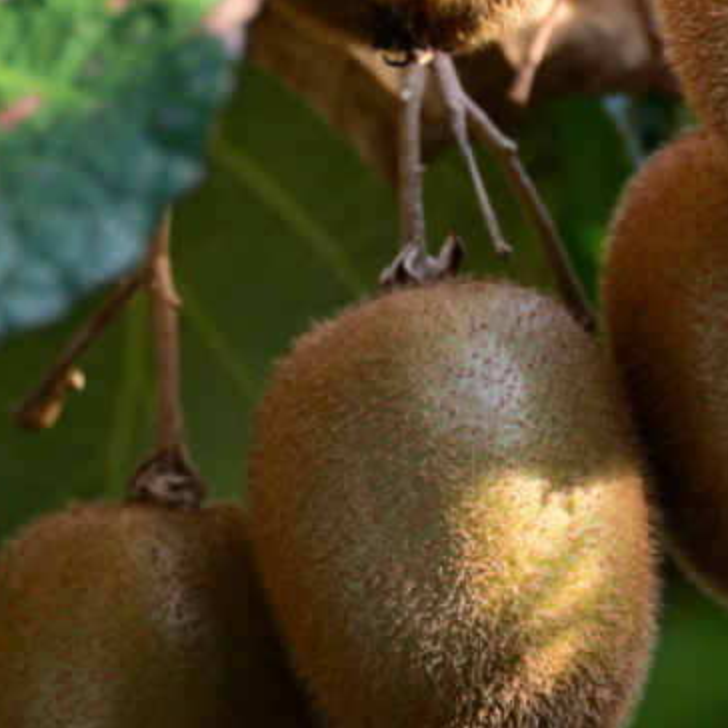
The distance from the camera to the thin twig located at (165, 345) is 34.8 centimeters.
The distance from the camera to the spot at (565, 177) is 41.3 centimeters.
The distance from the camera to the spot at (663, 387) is 32.0 centimeters.
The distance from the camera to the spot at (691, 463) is 31.9 centimeters.
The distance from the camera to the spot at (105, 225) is 26.1 centimeters.
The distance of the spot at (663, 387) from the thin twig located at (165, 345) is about 6.9 centimeters.
